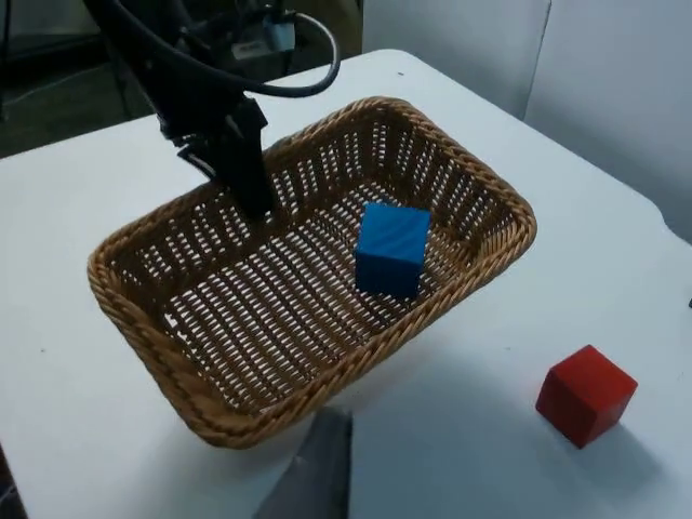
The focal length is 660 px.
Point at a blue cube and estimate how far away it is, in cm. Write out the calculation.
Location: (390, 249)
Endpoints: (383, 293), (397, 206)
Size in the image = sqrt((397 - 383)^2 + (293 - 206)^2) = 88 px
True size ≈ 6.4 cm
Distance = focal length * true size / size in the image = 660 * 6.4 / 88 = 48.0 cm
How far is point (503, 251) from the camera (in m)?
0.433
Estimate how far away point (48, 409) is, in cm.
53.2
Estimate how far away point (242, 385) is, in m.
0.450
